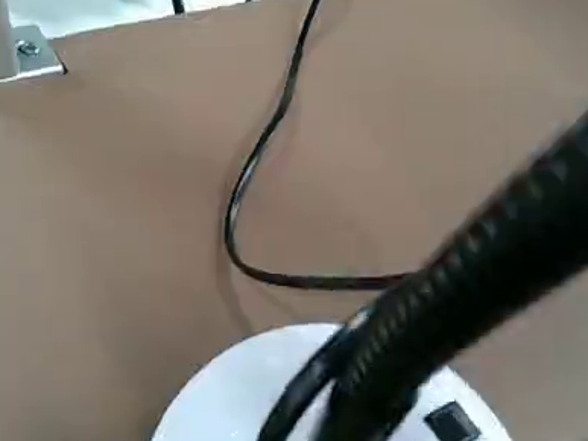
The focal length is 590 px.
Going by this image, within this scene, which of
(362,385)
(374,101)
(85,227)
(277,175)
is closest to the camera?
(362,385)

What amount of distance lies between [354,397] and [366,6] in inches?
15.84

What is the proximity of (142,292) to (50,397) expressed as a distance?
0.057 m

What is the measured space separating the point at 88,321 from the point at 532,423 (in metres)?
0.189

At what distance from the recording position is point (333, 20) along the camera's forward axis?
0.421 metres

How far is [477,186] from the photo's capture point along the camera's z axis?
1.104 ft

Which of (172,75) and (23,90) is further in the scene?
(172,75)

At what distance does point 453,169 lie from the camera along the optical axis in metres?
0.341

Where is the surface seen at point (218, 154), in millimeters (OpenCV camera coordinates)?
(-40, -34, 312)

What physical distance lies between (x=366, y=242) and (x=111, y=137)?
0.140 meters

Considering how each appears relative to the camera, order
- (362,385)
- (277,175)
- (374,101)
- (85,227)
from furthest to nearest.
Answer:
(374,101)
(277,175)
(85,227)
(362,385)

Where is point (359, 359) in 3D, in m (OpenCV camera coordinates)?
(0.009, 0.019, 0.080)

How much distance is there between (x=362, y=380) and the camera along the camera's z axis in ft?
0.267

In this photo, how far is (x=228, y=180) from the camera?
30.1cm

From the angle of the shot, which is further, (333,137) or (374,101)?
(374,101)

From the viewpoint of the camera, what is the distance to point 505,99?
39.8 centimetres

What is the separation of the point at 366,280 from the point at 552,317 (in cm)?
9.3

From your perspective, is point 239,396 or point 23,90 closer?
point 239,396

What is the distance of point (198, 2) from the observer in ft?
1.362

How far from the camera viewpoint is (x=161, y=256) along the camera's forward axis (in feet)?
0.861

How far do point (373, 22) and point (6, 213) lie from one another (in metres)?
0.284

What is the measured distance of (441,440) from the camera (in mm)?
221

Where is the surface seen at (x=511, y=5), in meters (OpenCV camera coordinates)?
(0.174, -0.171, 0.489)
